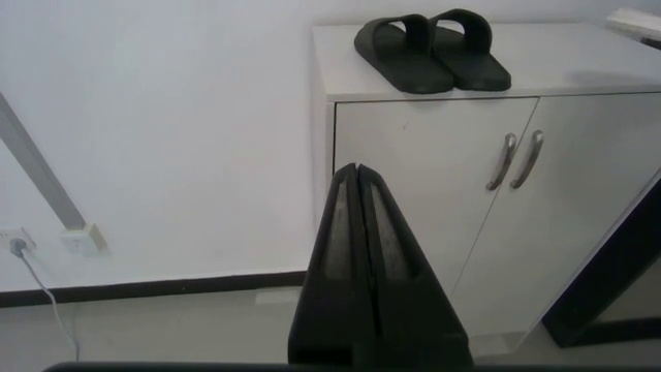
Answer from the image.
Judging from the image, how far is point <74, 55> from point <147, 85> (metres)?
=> approximately 0.101m
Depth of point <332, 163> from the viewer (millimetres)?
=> approximately 358mm
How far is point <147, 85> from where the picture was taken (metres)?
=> approximately 0.530m
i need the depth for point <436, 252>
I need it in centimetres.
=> approximately 49.4cm
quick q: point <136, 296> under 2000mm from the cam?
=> yes
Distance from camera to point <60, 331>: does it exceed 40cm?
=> yes
